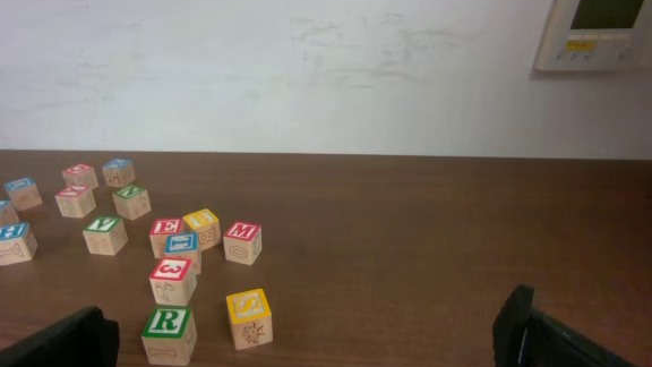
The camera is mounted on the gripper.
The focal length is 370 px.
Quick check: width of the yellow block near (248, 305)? ~3.0 cm
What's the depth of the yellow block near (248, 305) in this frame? ~28.9 cm
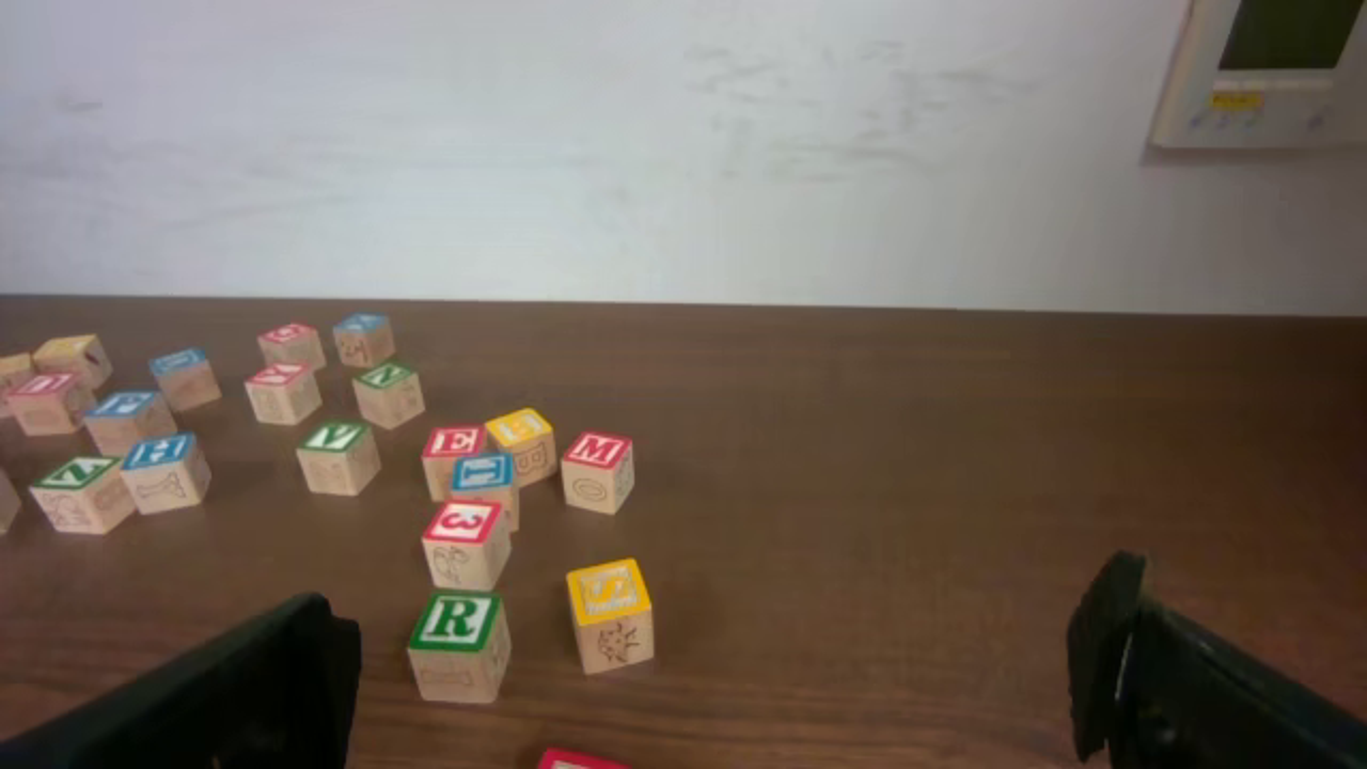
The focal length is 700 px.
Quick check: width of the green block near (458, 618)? ~3.0 cm
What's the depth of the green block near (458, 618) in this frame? ~27.7 cm
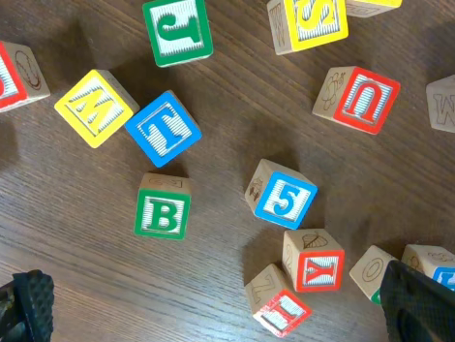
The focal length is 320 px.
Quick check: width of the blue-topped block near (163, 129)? ~3.1 cm
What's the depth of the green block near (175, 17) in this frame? ~15.3 cm
